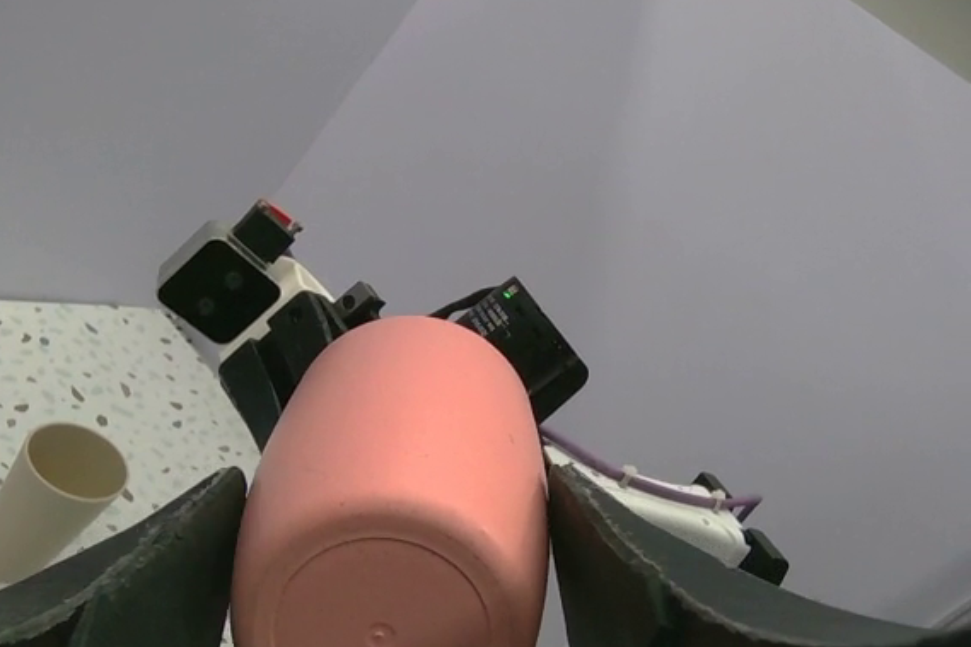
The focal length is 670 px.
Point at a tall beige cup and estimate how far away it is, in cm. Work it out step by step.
Pixel: (46, 497)
Endpoints: (9, 471), (74, 536)
Size in pixels = sqrt((74 - 9)^2 + (536 - 471)^2) = 92 px
True size: about 7.4 cm
Depth = focal length * true size / size in pixels = 670 * 7.4 / 92 = 53.9 cm
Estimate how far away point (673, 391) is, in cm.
84.1
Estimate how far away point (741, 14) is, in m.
0.790
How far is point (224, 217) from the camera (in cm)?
102.7
